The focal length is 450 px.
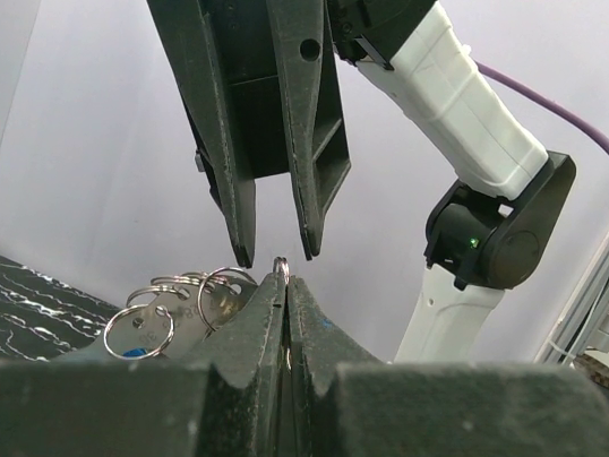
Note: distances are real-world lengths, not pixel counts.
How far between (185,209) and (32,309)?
0.936 ft

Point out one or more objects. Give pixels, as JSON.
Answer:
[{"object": "small metal split ring", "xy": [281, 263]}]

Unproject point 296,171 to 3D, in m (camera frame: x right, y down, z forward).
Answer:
(-0.003, -0.021, 0.166)

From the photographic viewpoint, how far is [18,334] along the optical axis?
604 mm

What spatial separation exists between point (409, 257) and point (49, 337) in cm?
56.9

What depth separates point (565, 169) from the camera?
38.9 cm

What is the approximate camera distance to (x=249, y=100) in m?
0.21

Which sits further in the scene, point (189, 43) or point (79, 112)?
point (79, 112)

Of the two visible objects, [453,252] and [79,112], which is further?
[79,112]

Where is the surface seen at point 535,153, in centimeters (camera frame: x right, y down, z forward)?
(19.8, -6.5, 38.4)

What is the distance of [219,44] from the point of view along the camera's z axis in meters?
0.19

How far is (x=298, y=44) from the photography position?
0.574ft

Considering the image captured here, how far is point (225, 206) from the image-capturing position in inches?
6.52

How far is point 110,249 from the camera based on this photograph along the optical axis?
799mm

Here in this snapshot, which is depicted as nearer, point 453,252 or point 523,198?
point 523,198

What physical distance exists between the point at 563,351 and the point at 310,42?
0.74 metres

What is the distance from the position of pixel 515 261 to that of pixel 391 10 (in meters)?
0.25

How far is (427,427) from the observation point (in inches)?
1.23
